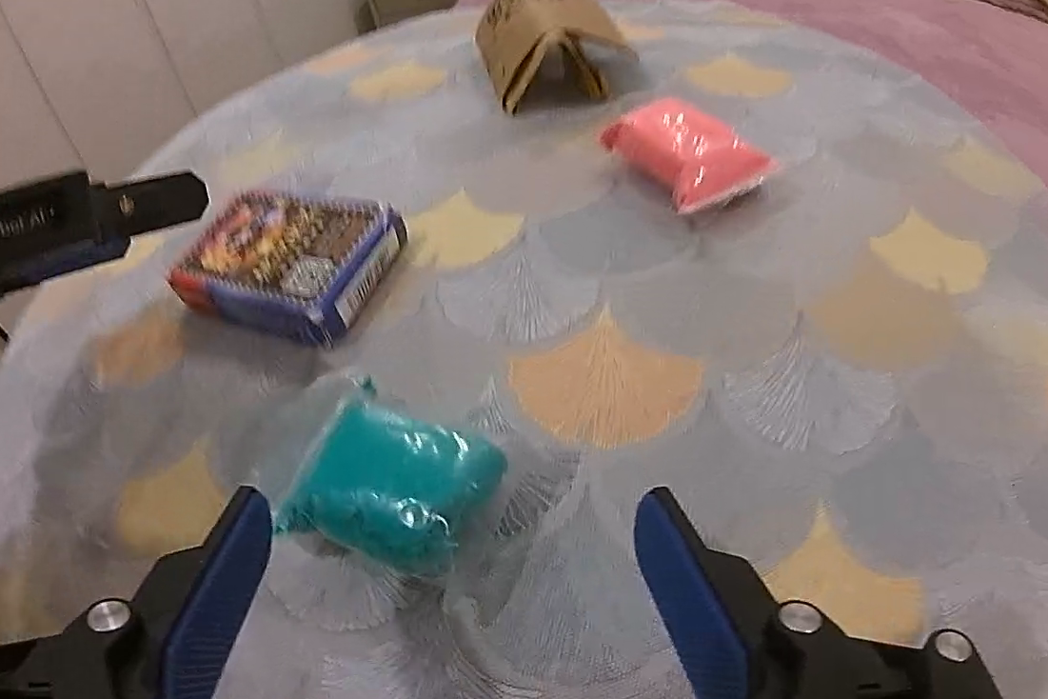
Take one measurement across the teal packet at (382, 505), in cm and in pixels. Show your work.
Real size ~ 3.7 cm
Edges: (360, 552), (423, 422)
Size in pixels = sqrt((423 - 360)**2 + (552 - 422)**2) = 144 px
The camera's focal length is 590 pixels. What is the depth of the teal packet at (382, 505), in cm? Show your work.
Depth = focal length * real size / size in pixels = 590 * 3.7 / 144 = 15.2 cm
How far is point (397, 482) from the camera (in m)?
0.140
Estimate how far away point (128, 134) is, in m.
1.056
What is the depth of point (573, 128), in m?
0.261
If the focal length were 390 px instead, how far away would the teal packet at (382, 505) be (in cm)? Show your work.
Depth = focal length * real size / size in pixels = 390 * 3.7 / 144 = 10.0 cm
